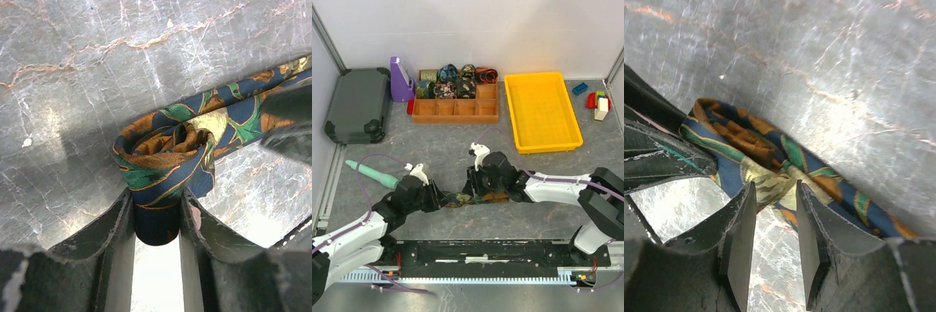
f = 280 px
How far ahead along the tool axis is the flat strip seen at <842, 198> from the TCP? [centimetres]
1.0 cm.
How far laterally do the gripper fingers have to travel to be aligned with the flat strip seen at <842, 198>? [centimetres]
Right 4.2 cm.
